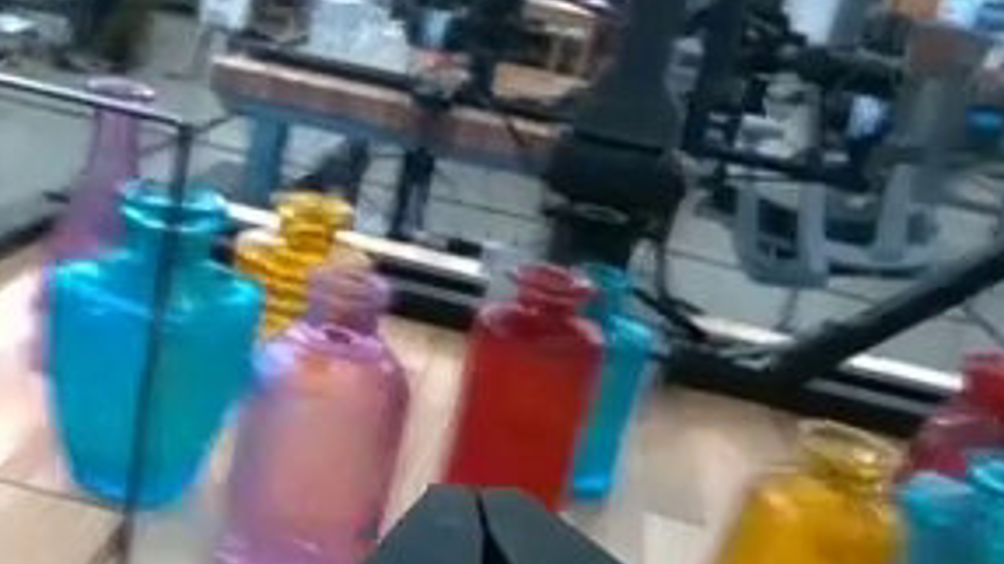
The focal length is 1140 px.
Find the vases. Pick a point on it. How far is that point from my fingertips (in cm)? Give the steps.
Where the fingertips would meet: at (489, 536), depth ≈ 11.0 cm
Vases: at (320, 443), depth ≈ 39.2 cm
Ahead = object depth - fingertip depth = 39.2 - 11.0 = 28.2 cm
Right of the fingertips ≈ -3.2 cm
Down from the fingertips ≈ 1.7 cm
Distance = sqrt(ahead^2 + right^2 + down^2) = sqrt(28.2^2 + (-3.2)^2 + 1.7^2) = 28.4 cm
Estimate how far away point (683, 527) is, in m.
0.552
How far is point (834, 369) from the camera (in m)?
0.745
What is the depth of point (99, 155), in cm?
55.5
